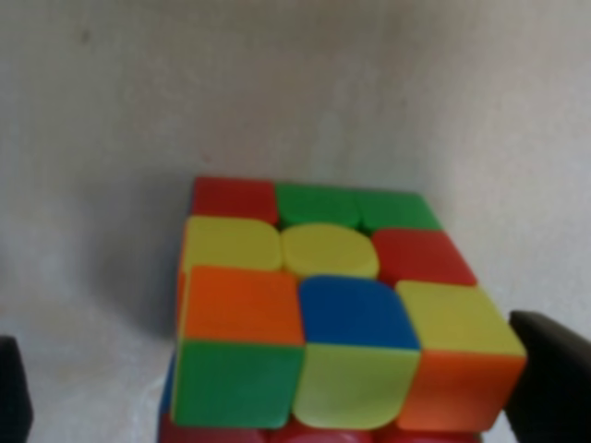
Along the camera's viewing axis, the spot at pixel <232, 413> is 9 centimeters out.
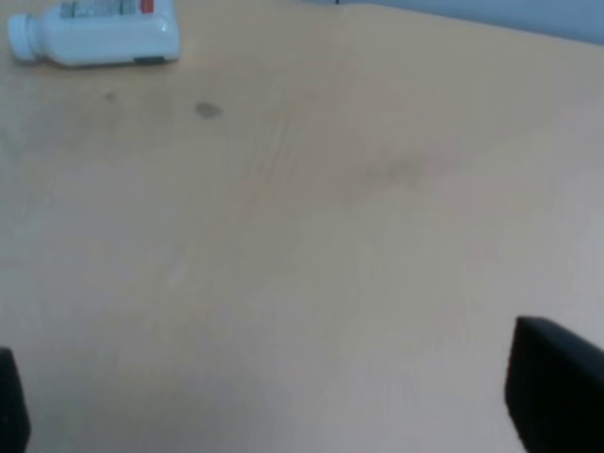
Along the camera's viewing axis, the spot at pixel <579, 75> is 57 centimeters out.
